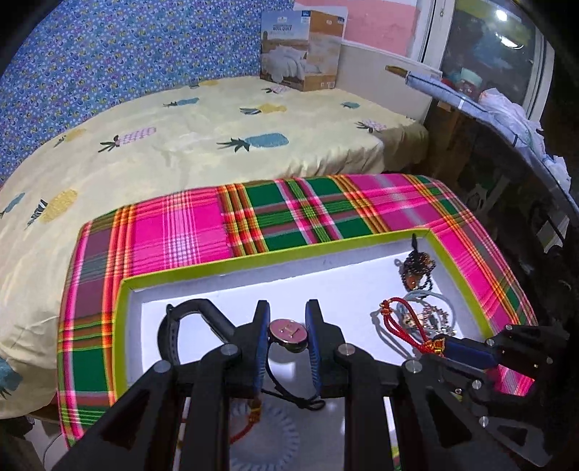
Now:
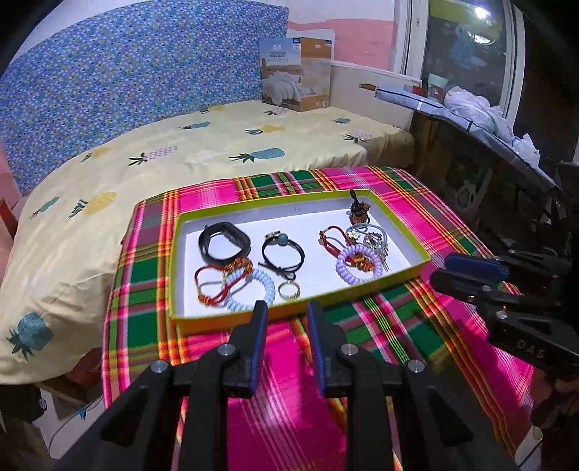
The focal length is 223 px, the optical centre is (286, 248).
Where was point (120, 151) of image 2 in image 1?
[95, 133]
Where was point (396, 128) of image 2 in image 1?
[410, 120]
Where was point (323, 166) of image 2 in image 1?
[337, 164]
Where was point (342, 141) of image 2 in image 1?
[354, 130]
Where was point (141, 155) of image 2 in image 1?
[114, 138]
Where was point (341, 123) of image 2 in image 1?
[349, 107]
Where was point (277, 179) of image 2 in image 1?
[287, 193]
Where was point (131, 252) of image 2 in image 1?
[69, 329]
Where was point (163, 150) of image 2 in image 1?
[140, 132]
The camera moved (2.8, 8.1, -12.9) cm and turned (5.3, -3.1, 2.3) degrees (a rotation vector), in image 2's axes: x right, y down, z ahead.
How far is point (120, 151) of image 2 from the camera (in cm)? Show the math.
In image 1: (95, 133)
Lens distortion: too large to triangulate
Depth ≈ 71.8 cm
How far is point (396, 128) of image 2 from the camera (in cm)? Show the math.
In image 1: (410, 120)
Lens distortion: too large to triangulate
Depth ≈ 102.2 cm
